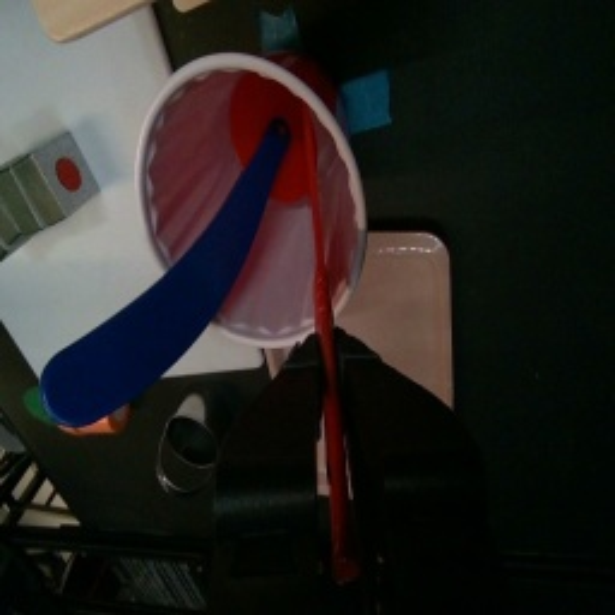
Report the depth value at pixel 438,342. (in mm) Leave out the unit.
298
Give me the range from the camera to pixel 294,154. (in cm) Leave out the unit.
22.2
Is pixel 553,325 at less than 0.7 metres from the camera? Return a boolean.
True
